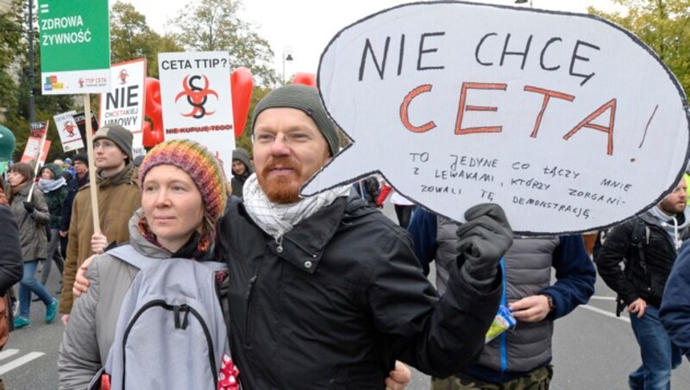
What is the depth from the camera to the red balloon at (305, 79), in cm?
680.9
